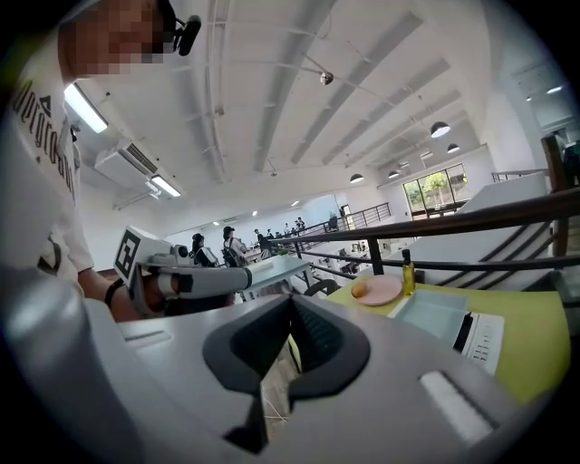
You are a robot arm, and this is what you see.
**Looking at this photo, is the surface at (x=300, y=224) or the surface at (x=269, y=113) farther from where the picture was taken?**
the surface at (x=300, y=224)

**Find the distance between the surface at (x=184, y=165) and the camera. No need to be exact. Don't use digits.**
two hundred seventy-four centimetres

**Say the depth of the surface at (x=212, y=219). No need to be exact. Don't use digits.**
four hundred three centimetres

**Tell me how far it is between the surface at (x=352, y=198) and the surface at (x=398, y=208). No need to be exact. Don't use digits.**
two hundred fifty-six centimetres

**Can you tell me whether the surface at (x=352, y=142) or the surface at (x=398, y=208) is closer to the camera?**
the surface at (x=352, y=142)

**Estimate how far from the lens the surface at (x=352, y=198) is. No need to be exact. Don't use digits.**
five hundred seventy-seven centimetres

